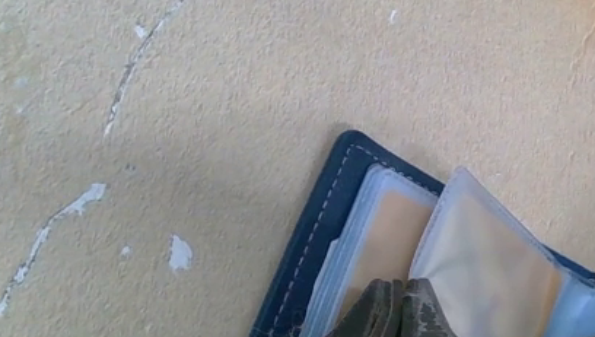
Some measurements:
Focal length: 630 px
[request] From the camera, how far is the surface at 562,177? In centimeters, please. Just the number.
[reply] 19.0
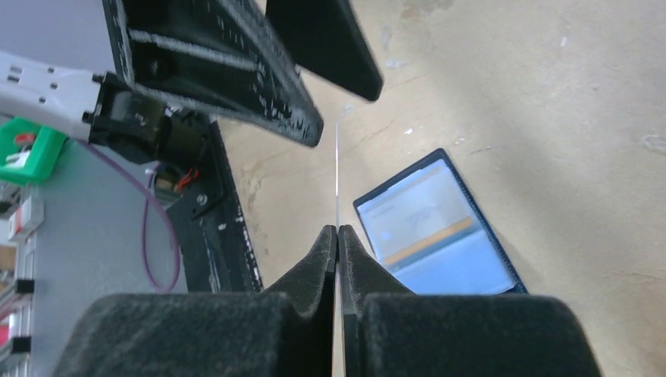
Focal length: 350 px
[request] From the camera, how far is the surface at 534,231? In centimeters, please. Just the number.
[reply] 27.2
